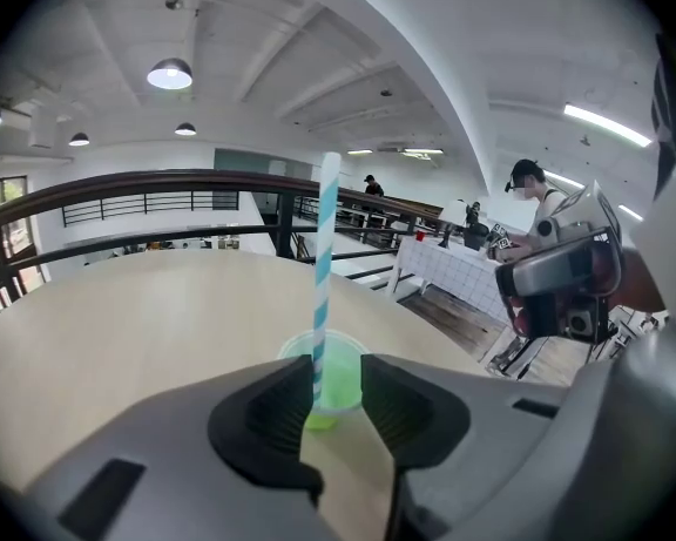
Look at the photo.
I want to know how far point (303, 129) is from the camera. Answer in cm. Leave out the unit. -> 565.8
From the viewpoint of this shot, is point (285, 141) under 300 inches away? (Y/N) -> Y
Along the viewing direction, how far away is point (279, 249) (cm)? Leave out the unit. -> 83.8
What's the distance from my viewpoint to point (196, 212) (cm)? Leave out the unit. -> 477.5
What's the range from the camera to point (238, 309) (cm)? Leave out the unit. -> 26.7
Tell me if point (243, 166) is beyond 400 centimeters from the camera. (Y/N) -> Y
